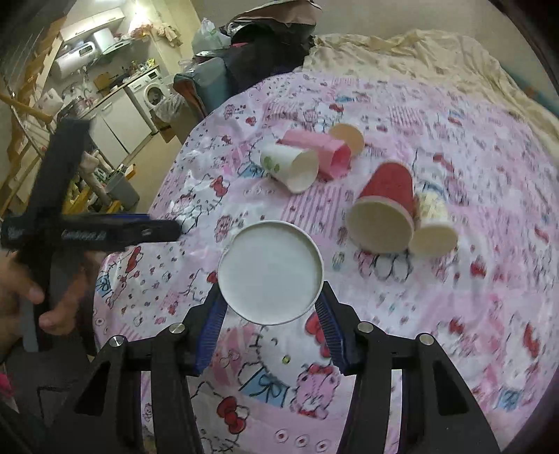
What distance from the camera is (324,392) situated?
17.1 centimetres

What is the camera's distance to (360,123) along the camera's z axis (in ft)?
1.348

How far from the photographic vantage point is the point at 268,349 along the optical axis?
0.694 ft

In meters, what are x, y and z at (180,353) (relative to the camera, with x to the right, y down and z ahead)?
(-0.033, 0.044, 0.065)

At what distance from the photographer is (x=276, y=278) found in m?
0.098

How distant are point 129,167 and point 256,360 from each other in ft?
7.633

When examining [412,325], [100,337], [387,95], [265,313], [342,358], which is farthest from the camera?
[387,95]

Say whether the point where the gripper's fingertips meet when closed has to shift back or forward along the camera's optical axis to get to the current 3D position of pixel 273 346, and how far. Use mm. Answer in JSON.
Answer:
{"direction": "forward", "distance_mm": 84}

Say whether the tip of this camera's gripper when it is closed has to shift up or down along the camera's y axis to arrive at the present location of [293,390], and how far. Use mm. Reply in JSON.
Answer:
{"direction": "down", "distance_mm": 129}

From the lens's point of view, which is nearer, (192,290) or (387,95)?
(192,290)

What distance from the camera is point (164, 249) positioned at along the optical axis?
1.079 ft

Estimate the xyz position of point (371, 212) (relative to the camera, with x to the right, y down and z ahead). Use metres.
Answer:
(0.112, -0.022, 0.220)

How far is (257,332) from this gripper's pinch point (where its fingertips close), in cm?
12.6

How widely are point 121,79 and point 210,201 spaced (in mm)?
2963

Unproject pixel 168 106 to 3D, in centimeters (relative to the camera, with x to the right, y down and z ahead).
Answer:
(-42.8, -52.6, 71.5)

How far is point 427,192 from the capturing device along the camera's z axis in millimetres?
227

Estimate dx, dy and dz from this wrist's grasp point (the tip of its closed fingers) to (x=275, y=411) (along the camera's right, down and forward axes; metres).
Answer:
(0.004, 0.151, 0.038)

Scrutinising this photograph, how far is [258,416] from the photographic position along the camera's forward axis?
0.166 metres

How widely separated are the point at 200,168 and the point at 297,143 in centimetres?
21.4

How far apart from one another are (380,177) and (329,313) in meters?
0.220

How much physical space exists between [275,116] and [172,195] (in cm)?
31.8

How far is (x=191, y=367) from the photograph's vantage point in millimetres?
60

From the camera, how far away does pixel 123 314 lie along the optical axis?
0.252 metres

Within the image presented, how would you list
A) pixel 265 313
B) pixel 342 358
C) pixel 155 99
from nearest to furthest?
pixel 342 358 → pixel 265 313 → pixel 155 99

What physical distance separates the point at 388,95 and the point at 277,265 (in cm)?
64.9

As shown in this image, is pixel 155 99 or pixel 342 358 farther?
pixel 155 99

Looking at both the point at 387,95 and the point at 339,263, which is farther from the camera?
the point at 387,95
